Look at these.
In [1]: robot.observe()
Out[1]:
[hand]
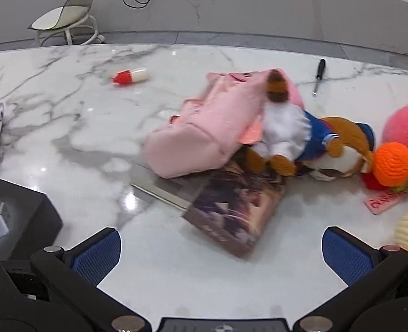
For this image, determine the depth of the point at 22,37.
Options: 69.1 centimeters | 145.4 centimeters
145.4 centimeters
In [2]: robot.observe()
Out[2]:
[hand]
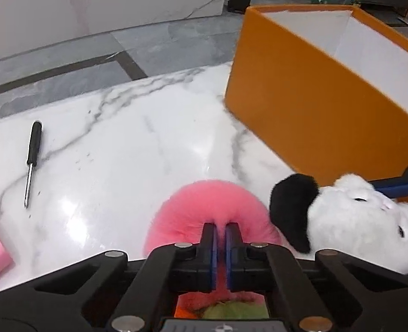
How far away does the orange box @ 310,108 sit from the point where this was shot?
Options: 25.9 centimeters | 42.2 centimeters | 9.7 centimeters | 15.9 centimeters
25.9 centimeters
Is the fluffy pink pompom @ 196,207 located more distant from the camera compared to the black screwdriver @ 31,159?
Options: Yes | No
No
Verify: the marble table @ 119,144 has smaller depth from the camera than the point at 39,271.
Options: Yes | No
No
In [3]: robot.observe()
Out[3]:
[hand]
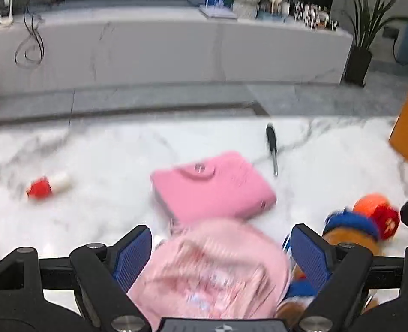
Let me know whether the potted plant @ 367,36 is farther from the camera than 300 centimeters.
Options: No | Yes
No
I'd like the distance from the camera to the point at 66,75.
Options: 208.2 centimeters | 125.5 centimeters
125.5 centimeters
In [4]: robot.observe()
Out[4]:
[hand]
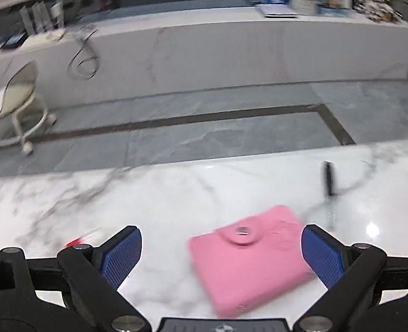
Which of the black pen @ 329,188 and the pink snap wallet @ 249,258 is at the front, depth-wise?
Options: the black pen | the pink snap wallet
the pink snap wallet
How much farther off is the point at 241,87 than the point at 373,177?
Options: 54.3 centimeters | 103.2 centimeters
103.2 centimeters
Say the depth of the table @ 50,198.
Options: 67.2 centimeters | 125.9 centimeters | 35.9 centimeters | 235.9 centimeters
35.9 centimeters
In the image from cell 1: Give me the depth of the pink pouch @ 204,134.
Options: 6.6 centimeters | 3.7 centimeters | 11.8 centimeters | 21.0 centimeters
21.0 centimeters
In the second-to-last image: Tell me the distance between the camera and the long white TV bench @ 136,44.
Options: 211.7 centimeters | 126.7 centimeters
126.7 centimeters
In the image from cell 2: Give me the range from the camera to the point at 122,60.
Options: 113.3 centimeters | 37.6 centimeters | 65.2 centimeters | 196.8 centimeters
113.3 centimeters
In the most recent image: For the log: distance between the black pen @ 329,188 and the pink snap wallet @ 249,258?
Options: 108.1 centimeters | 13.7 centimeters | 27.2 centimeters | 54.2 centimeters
13.7 centimeters
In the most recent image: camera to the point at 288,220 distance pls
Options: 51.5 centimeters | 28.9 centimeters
28.9 centimeters
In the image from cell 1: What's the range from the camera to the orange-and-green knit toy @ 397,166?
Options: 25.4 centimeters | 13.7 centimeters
25.4 centimeters
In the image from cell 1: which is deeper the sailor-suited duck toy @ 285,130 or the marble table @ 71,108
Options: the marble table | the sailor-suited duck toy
the marble table
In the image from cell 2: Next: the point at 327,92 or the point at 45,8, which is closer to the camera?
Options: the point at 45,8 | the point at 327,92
the point at 327,92
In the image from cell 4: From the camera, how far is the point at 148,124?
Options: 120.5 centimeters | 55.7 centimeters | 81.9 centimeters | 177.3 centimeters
120.5 centimeters
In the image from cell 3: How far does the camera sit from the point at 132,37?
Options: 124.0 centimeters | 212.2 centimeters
124.0 centimeters
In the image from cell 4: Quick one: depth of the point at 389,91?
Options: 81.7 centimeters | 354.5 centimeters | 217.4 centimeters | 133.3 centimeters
133.3 centimeters
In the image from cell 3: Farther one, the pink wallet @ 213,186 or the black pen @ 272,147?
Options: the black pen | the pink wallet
the black pen
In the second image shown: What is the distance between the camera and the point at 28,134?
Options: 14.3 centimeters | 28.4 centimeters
28.4 centimeters
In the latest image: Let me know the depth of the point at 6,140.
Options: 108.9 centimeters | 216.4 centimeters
108.9 centimeters
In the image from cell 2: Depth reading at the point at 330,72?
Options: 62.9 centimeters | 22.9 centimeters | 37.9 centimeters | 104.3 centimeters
22.9 centimeters
